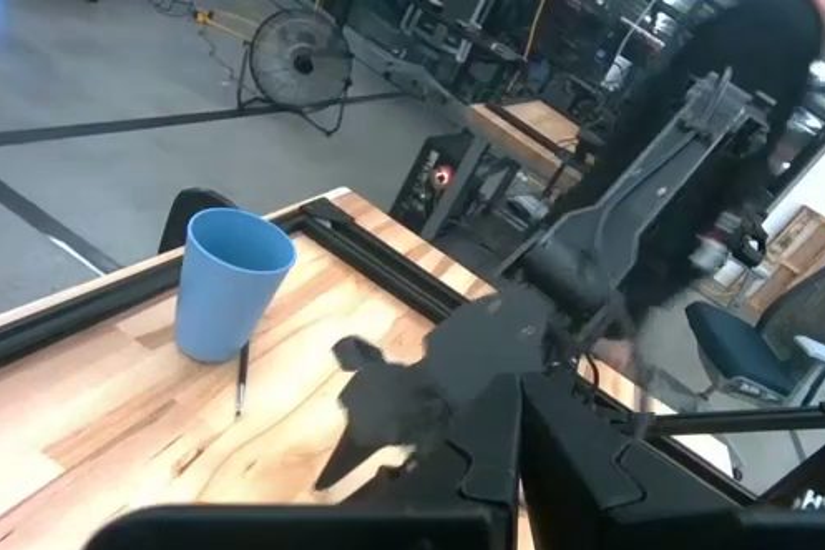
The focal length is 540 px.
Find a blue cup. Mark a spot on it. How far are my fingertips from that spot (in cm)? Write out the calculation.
Where the fingertips would meet: at (528, 398), depth ≈ 11.0 cm
Blue cup: at (233, 268), depth ≈ 40.8 cm
Forward = object depth - fingertip depth = 40.8 - 11.0 = 29.8 cm
Right of the fingertips ≈ -19.7 cm
Down from the fingertips ≈ -4.6 cm
Distance = √(forward² + right² + down²) = √(29.8² + (-19.7)² + (-4.6)²) = 36.0 cm
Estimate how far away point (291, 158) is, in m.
2.722
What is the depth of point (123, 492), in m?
0.365
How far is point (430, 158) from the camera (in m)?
2.565
